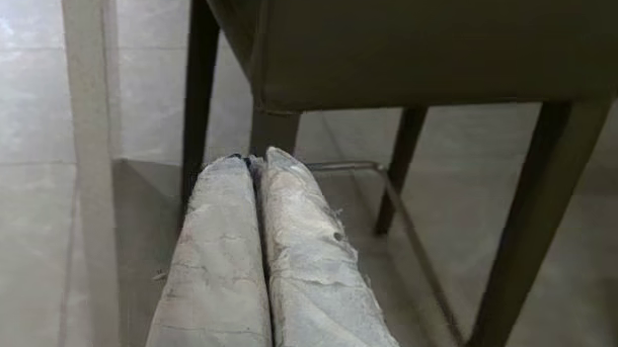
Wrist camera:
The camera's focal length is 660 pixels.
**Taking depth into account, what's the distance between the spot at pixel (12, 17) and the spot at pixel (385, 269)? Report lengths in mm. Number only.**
1471

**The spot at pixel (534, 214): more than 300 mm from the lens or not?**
yes

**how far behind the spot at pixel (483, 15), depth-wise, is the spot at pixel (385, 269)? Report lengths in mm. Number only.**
651

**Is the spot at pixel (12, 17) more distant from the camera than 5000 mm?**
no

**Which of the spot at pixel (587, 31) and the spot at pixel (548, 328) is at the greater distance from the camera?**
spot at pixel (548, 328)

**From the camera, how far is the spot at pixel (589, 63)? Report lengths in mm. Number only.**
689

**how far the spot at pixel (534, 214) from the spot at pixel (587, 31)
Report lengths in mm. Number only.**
234

